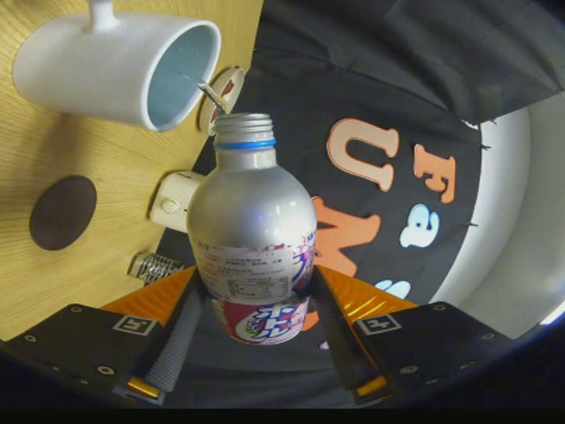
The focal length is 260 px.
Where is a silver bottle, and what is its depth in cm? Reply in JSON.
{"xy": [253, 220], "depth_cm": 9.9}
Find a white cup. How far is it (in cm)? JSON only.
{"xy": [103, 63], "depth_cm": 8.0}
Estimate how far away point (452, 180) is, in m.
0.859
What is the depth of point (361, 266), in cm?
82.3
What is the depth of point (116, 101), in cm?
9.1
